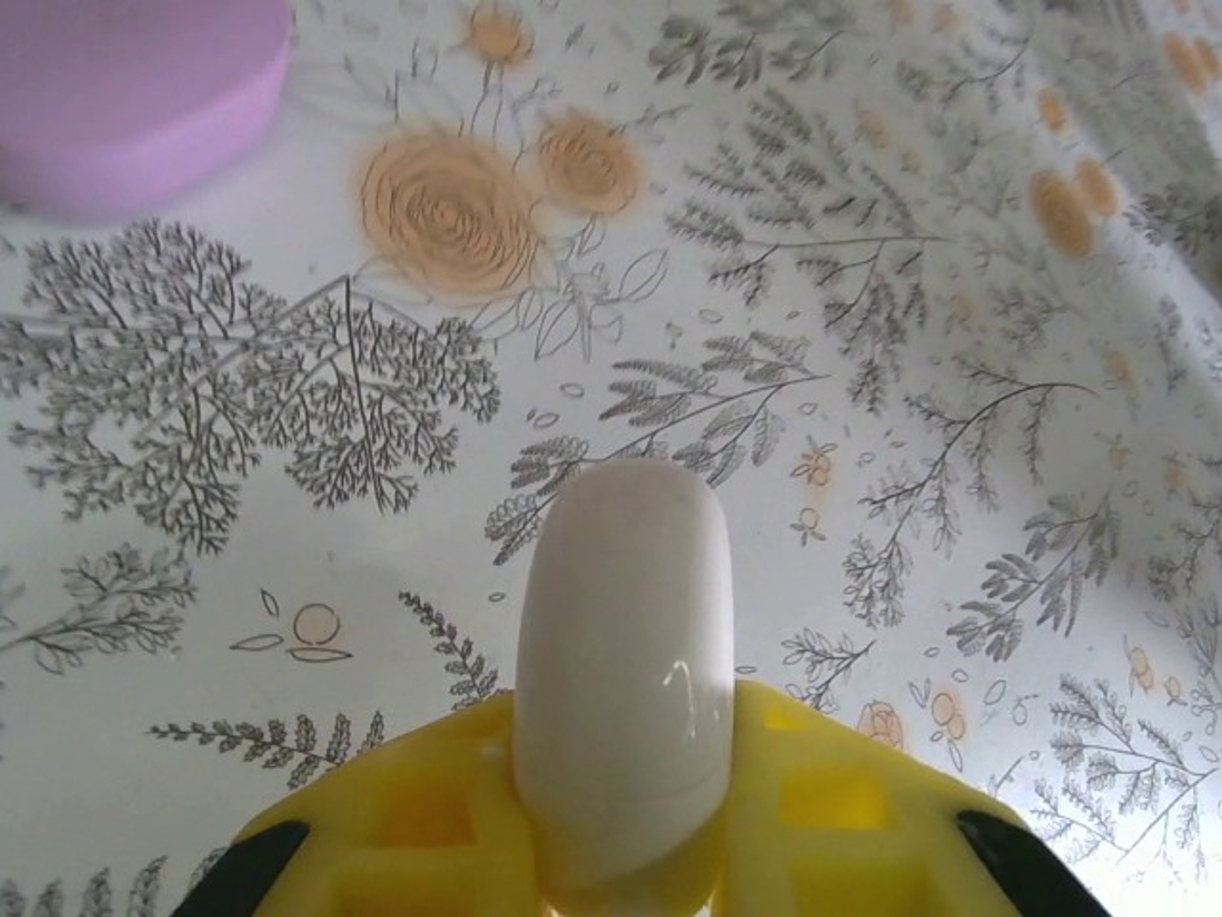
**What would you say the width of the whitish earbud near 627,669 is? Answer in inches.**
Roughly 0.8 inches.

**Let me know the depth of the whitish earbud near 627,669. Answer in inches.**
Roughly 2.4 inches.

**I'd like the real length of the whitish earbud near 627,669, please. Answer in inches.**
Roughly 1.5 inches.

